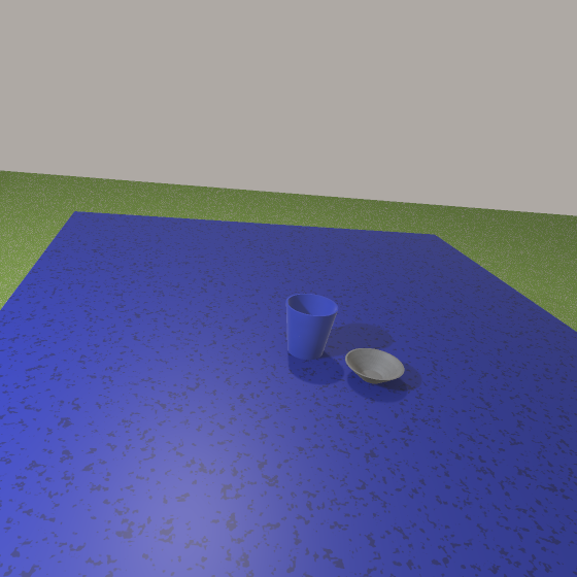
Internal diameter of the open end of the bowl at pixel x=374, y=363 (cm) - 8.7cm
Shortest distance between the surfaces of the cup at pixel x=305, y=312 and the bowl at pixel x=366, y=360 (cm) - 4.1cm
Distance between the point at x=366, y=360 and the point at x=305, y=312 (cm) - 13.0cm
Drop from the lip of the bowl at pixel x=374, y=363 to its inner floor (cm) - 2.4cm
